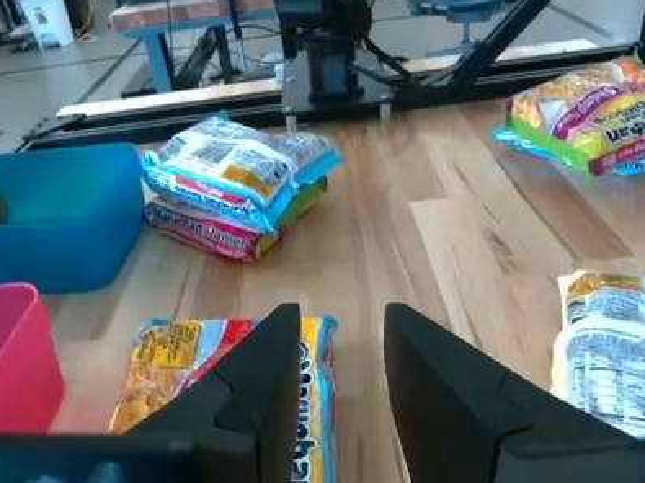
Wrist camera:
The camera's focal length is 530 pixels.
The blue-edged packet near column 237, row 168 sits 38.6 cm from the camera.
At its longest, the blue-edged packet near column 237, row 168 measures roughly 13.1 cm.
